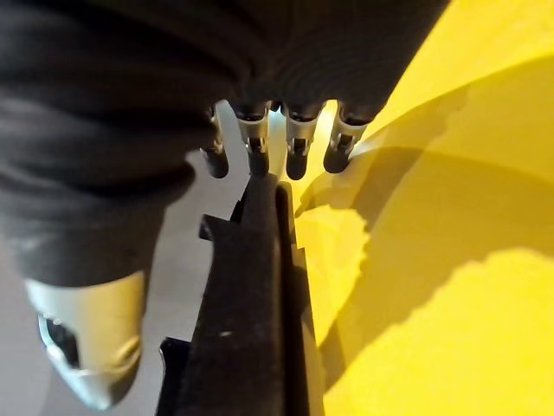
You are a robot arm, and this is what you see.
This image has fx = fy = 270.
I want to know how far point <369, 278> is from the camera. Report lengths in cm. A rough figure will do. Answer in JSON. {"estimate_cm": 13}
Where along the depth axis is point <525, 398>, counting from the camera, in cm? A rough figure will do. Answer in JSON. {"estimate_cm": 9}
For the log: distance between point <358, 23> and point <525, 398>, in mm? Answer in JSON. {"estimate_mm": 129}
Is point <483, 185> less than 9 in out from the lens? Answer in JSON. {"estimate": true}
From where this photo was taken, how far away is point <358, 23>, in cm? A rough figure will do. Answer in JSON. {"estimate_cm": 6}
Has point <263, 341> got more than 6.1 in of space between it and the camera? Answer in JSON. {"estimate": false}
